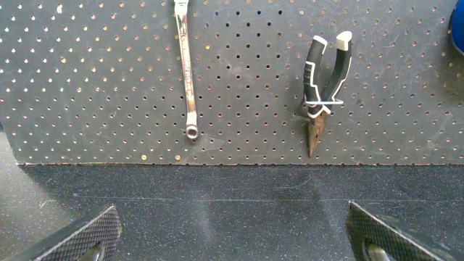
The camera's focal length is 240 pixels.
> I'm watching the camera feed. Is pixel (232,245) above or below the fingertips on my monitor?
Below.
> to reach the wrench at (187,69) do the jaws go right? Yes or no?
No.
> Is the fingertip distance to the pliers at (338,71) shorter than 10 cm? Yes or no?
No.
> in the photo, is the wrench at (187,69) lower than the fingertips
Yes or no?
No.
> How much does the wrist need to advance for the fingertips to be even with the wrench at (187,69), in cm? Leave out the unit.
23.6
